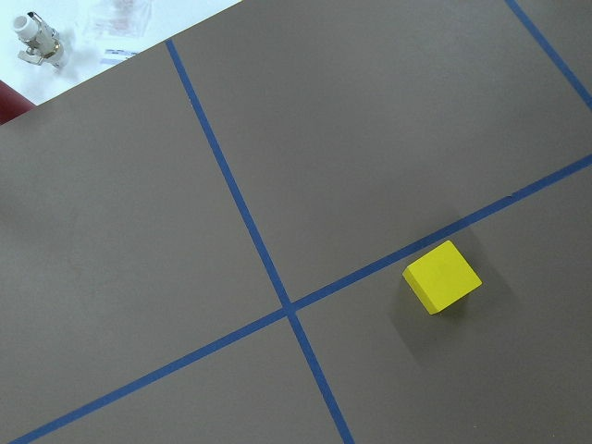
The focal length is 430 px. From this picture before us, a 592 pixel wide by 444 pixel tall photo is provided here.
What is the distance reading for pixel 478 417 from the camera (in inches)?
16.40

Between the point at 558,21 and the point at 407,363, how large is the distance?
0.436m

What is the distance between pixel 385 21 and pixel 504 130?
0.202 m

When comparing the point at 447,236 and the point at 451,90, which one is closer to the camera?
the point at 447,236

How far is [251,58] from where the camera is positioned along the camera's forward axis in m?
0.555

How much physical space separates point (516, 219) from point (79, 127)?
548mm

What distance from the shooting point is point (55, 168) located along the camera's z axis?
55.7 cm

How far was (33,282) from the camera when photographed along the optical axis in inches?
20.54

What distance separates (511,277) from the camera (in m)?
0.444

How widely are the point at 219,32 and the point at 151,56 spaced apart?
0.098m

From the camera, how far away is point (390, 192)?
485mm

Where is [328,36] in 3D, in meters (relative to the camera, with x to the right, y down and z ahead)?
(0.042, -0.239, 0.547)

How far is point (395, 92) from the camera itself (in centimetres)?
51.5

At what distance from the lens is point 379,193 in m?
0.487

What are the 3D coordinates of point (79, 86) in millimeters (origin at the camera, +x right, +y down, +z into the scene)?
(-296, -188, 585)

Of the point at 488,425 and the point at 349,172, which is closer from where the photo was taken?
the point at 488,425

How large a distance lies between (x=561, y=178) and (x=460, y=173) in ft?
0.342

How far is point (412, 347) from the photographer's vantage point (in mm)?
441

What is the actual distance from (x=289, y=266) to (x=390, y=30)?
32.1 centimetres

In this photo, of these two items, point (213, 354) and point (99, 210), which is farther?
point (99, 210)

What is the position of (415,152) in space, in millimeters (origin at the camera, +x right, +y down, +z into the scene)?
(137, -82, 492)

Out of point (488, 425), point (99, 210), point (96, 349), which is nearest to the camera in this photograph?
point (488, 425)

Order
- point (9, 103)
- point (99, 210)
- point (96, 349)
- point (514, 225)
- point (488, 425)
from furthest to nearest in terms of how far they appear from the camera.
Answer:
point (9, 103)
point (99, 210)
point (96, 349)
point (514, 225)
point (488, 425)
